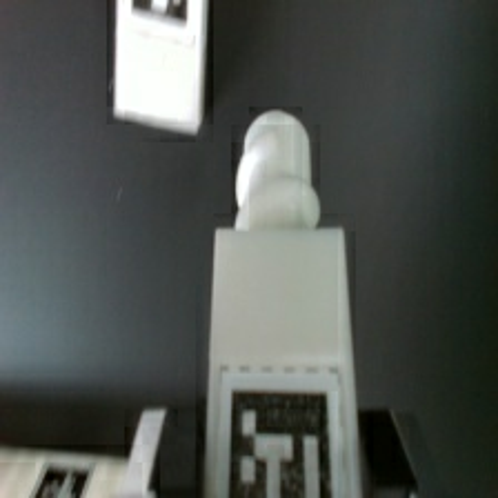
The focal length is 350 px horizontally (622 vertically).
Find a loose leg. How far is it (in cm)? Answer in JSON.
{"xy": [161, 63], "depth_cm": 12.9}
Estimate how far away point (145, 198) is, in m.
0.165
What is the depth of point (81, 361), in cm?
17.4
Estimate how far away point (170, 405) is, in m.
0.181
